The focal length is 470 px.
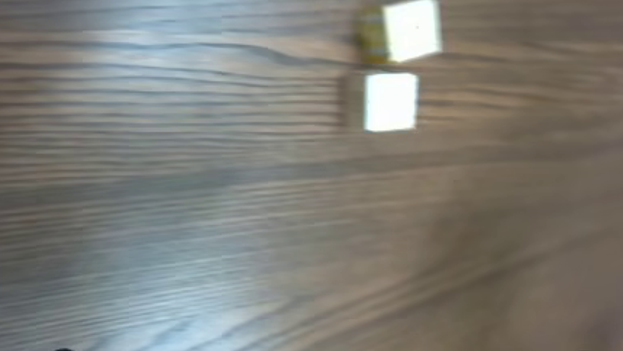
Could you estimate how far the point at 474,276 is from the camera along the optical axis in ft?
1.23

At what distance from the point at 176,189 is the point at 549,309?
0.36m

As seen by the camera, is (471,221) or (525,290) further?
(525,290)

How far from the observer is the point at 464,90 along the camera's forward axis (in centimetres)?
32.4

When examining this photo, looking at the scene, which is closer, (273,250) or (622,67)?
(273,250)

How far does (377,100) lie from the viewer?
0.26 m

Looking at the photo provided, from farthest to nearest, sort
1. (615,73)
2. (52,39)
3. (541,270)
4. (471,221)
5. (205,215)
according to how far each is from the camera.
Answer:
1. (541,270)
2. (615,73)
3. (471,221)
4. (205,215)
5. (52,39)

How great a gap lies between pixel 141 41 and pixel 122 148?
0.178 ft

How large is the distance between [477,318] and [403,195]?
0.15 m

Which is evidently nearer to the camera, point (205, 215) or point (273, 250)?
point (205, 215)

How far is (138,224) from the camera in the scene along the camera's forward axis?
0.841 feet

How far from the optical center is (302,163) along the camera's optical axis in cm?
28.8

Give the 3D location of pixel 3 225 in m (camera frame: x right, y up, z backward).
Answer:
(-0.151, -0.025, -0.230)

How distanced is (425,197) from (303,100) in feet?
0.39

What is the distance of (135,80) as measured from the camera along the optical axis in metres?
0.24

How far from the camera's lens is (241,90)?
26.2 centimetres

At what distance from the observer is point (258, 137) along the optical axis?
27.2 cm

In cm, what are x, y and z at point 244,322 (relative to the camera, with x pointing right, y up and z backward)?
(-4.3, -9.5, -29.8)

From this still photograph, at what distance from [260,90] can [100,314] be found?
0.15 metres

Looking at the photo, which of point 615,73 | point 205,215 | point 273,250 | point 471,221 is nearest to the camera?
point 205,215

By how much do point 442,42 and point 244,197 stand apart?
0.16 m

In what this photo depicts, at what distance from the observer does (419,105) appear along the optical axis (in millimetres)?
312

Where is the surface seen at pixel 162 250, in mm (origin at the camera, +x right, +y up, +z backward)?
(-84, -43, -265)
